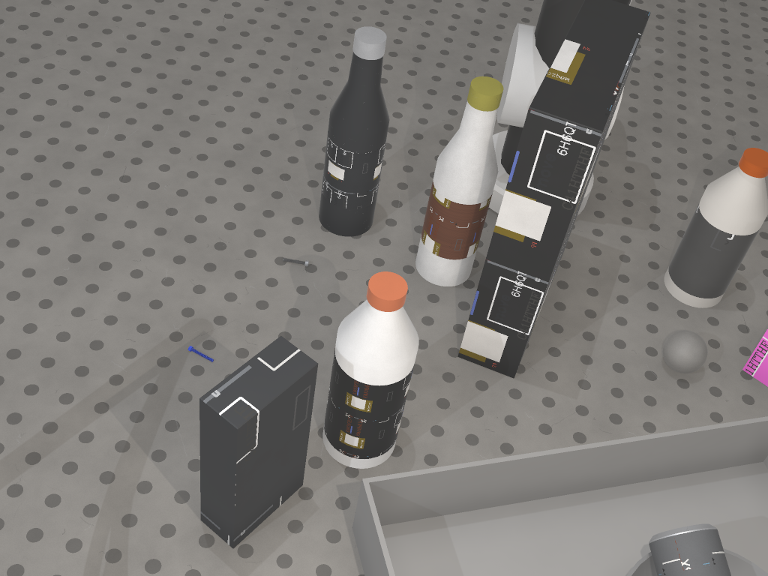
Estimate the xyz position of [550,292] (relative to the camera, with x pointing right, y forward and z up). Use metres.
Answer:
(0.177, 1.046, -0.005)

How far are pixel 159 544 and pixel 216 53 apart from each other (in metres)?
0.70

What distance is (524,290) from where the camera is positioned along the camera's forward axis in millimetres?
877

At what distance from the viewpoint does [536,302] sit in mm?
881

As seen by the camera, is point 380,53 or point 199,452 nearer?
point 199,452

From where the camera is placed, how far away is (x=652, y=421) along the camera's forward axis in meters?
0.94

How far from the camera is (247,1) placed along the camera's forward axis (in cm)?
136.5

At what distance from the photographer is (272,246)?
104.1 centimetres

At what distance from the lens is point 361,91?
946 mm

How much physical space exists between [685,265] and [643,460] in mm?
264

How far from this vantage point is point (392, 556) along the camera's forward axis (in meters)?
0.81

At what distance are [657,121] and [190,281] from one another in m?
0.66

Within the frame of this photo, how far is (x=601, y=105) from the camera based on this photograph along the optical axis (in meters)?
0.77

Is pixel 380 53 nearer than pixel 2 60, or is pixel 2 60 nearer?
pixel 380 53

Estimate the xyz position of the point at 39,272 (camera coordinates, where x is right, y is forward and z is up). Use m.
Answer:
(-0.340, 0.973, 0.015)

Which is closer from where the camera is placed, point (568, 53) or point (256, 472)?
point (256, 472)

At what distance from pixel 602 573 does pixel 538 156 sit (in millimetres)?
349

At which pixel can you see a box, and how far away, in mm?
(550, 180), 789 mm
